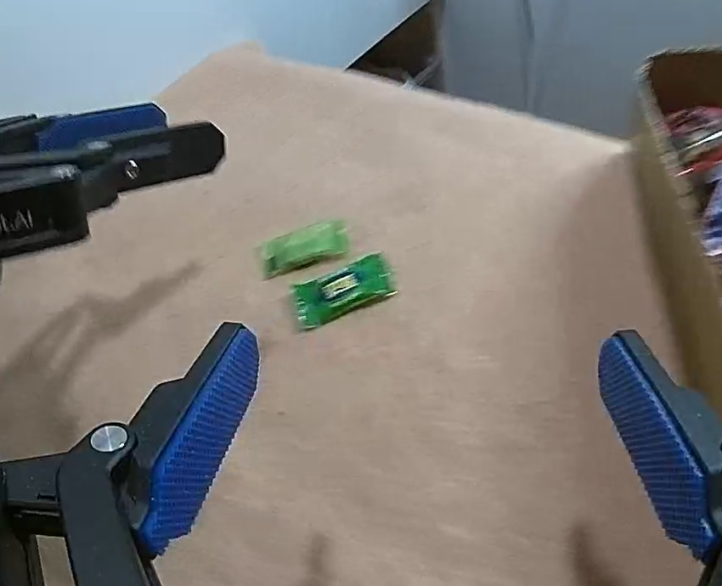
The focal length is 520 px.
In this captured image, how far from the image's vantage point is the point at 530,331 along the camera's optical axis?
0.719 feet

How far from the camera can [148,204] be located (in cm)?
32.1

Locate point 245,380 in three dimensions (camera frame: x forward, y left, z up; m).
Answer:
(0.115, 0.026, -0.020)

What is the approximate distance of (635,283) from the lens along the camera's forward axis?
21.8 cm

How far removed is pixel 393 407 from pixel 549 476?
0.227 ft

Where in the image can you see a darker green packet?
[341,292]

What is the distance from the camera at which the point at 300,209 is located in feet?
0.95

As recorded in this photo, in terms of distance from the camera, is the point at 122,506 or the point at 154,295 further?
the point at 154,295

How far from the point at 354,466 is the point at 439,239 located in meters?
0.12

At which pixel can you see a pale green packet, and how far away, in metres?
(302, 245), 0.268 metres

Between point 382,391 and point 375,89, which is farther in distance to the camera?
point 375,89

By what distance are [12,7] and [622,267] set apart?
0.42m

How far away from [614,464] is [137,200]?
314 millimetres

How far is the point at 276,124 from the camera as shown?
1.110 ft

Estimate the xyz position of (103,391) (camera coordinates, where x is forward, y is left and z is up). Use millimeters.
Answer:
(246, 133, -55)

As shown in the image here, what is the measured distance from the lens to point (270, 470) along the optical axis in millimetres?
210

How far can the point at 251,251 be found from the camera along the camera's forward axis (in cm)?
27.9

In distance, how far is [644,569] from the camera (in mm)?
153
